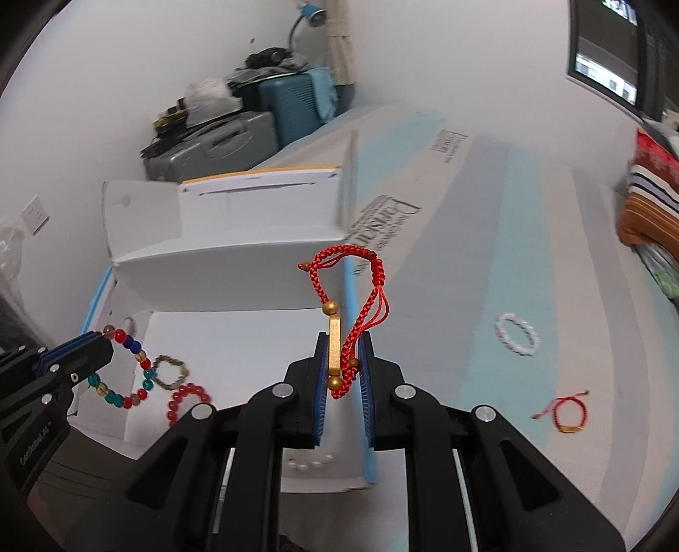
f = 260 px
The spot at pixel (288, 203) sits 48.0 cm from the camera.
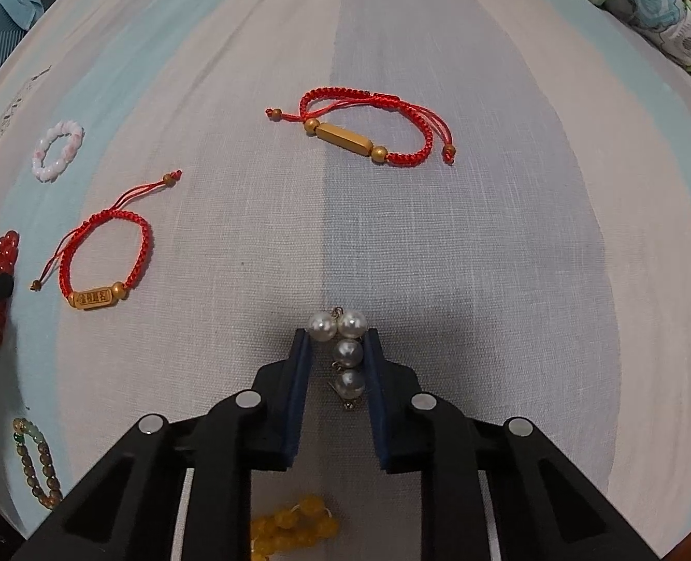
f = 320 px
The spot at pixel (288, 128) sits 15.2 cm from the camera.
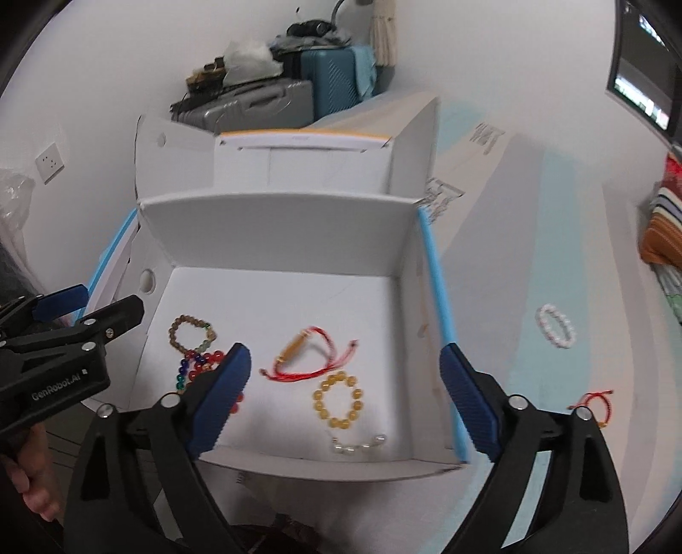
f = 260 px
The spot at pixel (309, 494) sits 18.4 cm from the camera.
